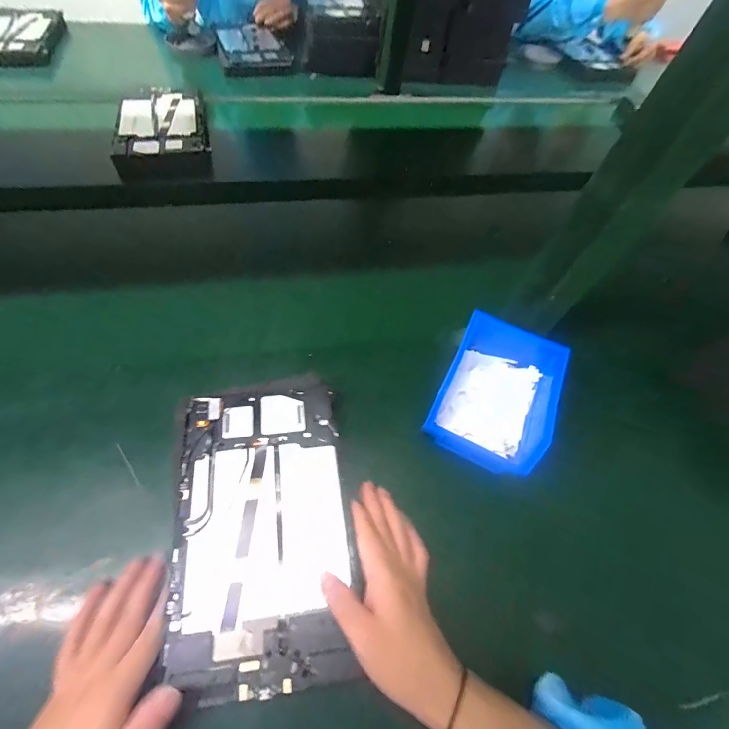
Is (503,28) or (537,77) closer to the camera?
(503,28)

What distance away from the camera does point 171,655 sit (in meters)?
0.286

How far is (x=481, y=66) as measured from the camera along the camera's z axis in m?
0.885

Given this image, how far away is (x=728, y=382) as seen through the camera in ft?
1.483

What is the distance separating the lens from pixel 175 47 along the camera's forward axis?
799 mm

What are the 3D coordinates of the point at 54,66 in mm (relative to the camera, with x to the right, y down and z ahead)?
(-685, -656, 746)

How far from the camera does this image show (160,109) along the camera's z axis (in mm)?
663

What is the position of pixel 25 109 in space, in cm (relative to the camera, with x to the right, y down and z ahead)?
(-74.0, -55.5, 74.0)

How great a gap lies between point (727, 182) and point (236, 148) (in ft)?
4.425

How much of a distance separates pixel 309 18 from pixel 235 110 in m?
0.334

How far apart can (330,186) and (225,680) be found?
67.9 centimetres

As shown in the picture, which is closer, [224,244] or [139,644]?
[139,644]

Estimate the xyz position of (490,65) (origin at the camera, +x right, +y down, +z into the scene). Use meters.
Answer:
(0.299, -0.721, 0.891)

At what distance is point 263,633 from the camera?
0.985 ft

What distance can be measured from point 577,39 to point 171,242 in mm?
1172

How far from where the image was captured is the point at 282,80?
0.823 meters

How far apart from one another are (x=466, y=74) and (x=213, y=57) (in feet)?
2.075

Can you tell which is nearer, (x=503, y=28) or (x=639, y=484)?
(x=639, y=484)

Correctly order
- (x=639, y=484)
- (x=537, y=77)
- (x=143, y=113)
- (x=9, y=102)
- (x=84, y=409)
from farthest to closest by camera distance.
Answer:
(x=537, y=77) → (x=9, y=102) → (x=143, y=113) → (x=639, y=484) → (x=84, y=409)

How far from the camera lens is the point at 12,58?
70.0 cm

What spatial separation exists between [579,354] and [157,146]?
0.772m

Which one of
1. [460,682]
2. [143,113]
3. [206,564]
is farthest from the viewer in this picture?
[143,113]

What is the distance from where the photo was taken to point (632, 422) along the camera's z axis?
51.8cm
